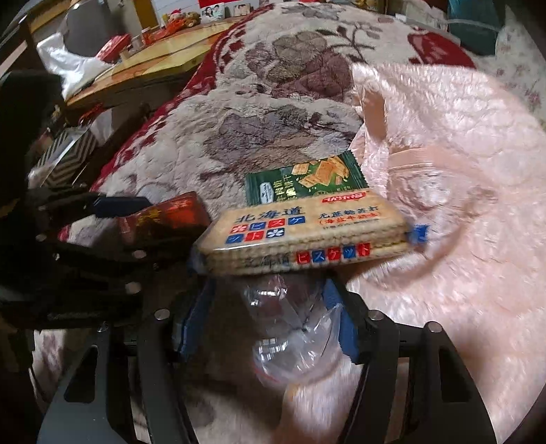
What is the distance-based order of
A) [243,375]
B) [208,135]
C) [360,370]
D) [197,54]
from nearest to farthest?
[360,370]
[243,375]
[208,135]
[197,54]

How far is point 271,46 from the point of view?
25.4 centimetres

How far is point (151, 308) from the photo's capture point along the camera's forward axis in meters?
0.120

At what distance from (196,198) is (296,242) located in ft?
0.294

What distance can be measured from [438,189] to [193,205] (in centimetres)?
15.0

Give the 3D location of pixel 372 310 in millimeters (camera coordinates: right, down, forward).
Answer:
(41, 37, 77)

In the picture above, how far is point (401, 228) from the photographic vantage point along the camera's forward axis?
87mm

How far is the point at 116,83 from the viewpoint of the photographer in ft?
1.453

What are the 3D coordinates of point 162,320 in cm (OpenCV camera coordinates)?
(-4.2, 3.8, 6.9)

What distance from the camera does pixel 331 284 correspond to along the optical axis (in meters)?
0.098

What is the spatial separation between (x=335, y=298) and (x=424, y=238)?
5.1 cm

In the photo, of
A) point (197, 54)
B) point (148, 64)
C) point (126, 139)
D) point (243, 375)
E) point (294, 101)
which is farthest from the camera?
point (148, 64)

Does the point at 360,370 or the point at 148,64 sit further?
the point at 148,64

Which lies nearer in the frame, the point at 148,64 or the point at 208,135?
the point at 208,135

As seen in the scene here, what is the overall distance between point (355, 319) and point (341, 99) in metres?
0.282

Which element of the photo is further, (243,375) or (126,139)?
(126,139)

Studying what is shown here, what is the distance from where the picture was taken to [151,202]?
0.568ft

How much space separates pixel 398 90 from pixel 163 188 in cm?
20.2

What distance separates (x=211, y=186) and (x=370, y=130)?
5.69 inches

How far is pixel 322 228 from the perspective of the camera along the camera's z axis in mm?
98

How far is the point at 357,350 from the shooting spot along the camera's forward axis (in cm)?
6.4

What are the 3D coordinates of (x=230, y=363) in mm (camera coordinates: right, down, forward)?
(-25, 85, 107)

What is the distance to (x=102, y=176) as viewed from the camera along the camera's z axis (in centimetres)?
22.3
